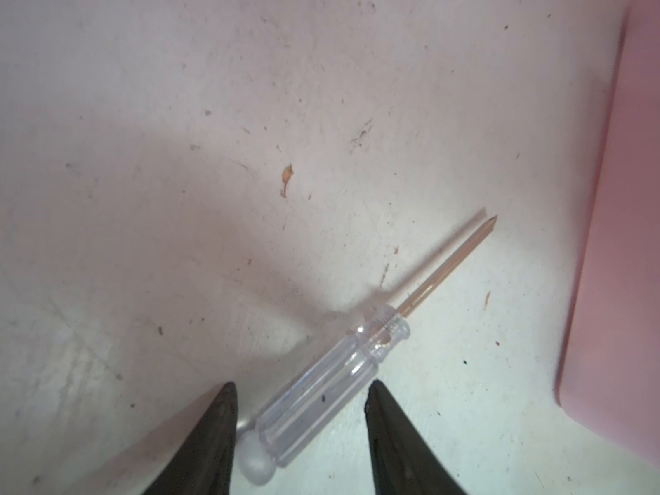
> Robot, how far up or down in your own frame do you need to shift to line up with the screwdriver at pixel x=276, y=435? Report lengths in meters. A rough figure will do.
0.02 metres down.
